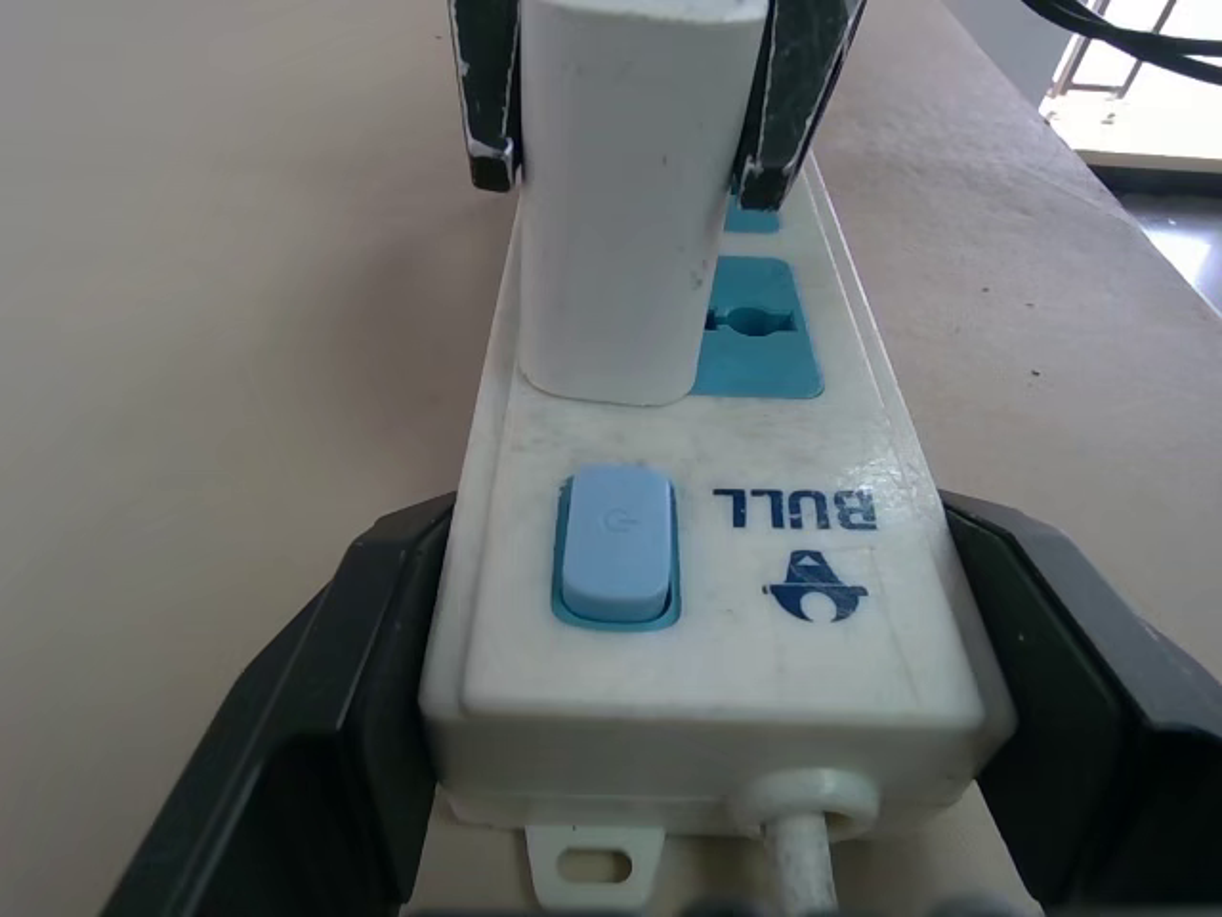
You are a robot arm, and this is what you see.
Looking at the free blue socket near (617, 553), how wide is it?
1.1 cm

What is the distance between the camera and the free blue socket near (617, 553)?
7.8 cm

